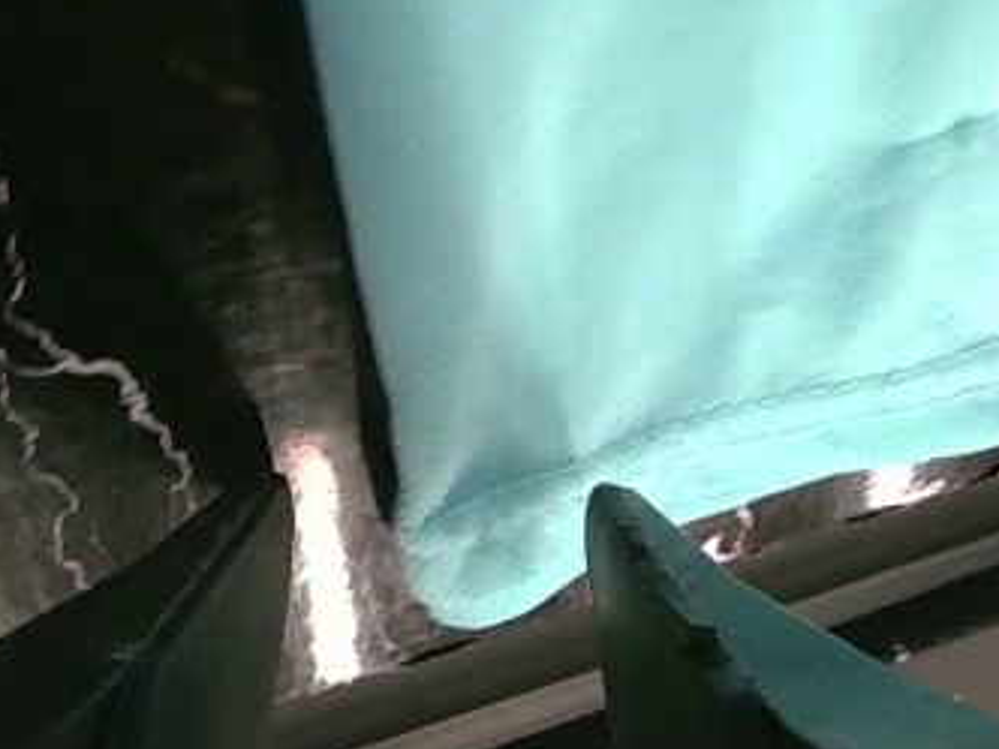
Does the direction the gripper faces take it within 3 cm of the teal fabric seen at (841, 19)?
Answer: no
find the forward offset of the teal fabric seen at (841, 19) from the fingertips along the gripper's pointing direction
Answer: 4.0 cm
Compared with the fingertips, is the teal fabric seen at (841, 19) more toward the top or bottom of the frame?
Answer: top
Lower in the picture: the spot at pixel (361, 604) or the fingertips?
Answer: the spot at pixel (361, 604)
